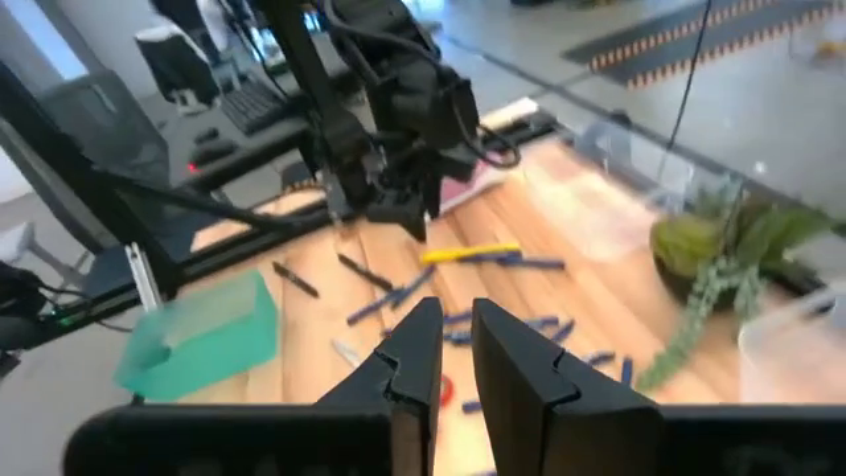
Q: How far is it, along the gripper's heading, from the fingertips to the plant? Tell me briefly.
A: Around 26.1cm to go.
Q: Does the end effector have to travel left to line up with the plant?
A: no
